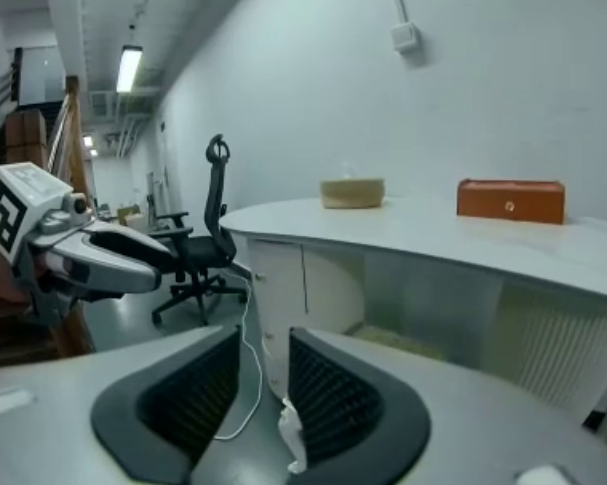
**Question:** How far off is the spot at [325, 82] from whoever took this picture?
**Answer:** 98.5 centimetres.

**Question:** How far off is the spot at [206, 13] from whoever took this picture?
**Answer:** 149.0 centimetres.

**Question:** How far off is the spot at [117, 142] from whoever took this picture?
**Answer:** 375.5 centimetres.

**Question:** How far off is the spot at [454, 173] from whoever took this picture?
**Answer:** 74.6 centimetres.

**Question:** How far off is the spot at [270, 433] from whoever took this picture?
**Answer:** 78.4 centimetres.

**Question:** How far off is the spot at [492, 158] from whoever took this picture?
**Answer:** 64.1 centimetres.

